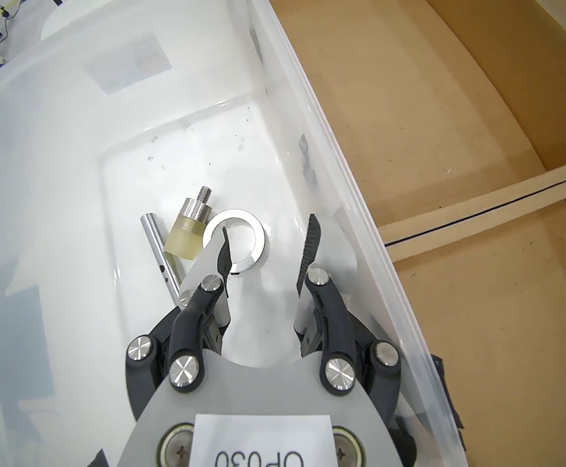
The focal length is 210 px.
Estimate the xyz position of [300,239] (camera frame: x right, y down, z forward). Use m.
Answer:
(0.025, 0.009, 0.175)

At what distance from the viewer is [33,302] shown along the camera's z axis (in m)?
0.204

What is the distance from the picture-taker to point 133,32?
14.4 centimetres

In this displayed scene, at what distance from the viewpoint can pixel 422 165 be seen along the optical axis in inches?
6.81

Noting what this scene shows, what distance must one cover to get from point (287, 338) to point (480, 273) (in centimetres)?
15.6

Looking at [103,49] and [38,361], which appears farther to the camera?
[38,361]

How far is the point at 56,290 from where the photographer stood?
0.662 feet

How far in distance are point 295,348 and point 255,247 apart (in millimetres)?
82

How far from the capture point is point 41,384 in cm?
18.7

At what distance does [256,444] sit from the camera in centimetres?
4.6

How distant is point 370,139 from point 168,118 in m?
0.196

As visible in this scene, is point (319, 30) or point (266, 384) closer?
point (266, 384)

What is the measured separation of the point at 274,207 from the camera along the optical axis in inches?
7.21

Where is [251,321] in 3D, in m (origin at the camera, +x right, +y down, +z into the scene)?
(-0.014, 0.072, 0.168)

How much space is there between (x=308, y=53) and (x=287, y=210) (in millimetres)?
168

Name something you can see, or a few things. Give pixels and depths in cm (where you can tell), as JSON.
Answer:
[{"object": "clear bin", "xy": [309, 146]}, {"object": "slim rod", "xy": [155, 243], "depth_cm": 18.3}, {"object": "threaded stud", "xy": [188, 225], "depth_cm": 16.7}, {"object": "metal ring", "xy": [234, 216]}]

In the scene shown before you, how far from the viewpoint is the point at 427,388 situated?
0.070 metres
